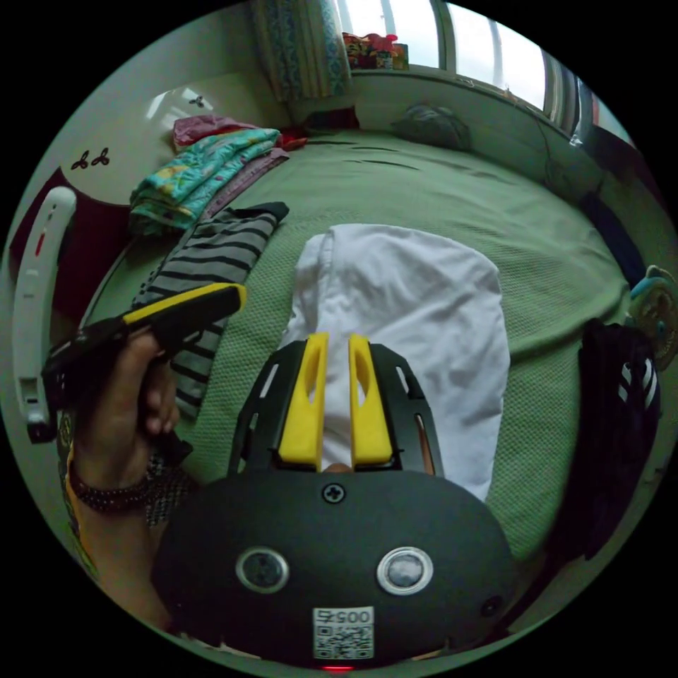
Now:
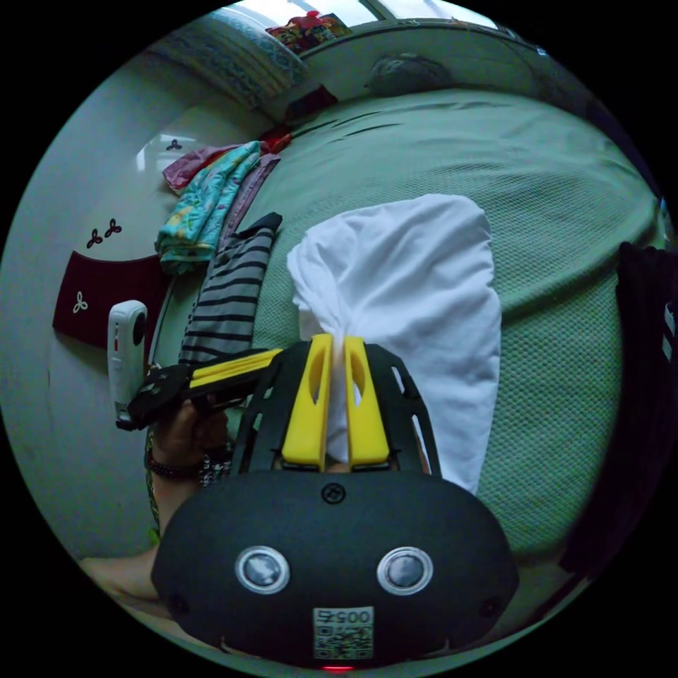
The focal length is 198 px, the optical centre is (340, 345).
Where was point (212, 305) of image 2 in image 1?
[179, 278]
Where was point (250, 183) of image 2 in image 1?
[253, 168]
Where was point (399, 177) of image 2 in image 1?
[419, 217]
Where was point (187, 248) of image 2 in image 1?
[166, 207]
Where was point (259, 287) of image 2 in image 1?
[246, 275]
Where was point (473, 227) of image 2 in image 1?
[489, 281]
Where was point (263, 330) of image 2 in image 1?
[243, 326]
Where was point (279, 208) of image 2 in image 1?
[285, 201]
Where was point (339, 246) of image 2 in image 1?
[366, 258]
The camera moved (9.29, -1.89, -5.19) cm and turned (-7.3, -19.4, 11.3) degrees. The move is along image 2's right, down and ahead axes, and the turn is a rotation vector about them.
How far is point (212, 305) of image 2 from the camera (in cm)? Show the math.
In image 1: (179, 278)
Lens distortion: too large to triangulate
Depth ~ 41.6 cm
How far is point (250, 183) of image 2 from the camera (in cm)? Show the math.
In image 1: (253, 168)
Lens distortion: too large to triangulate
Depth ~ 60.8 cm
